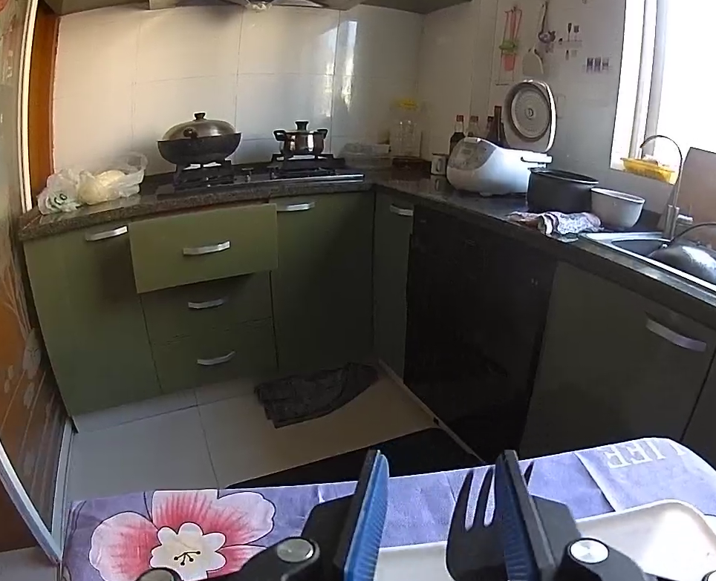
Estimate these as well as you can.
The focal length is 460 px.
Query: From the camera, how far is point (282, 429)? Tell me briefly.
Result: Close to 1.55 metres.
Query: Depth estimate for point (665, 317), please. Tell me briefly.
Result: Its depth is about 0.66 metres.
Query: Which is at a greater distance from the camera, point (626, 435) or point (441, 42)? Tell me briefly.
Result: Point (441, 42), by depth.
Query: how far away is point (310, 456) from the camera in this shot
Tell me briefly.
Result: About 1.42 metres from the camera.
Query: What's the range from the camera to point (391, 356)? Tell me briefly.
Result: Estimated at 1.74 metres.
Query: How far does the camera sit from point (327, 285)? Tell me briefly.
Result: Maybe 1.71 metres.
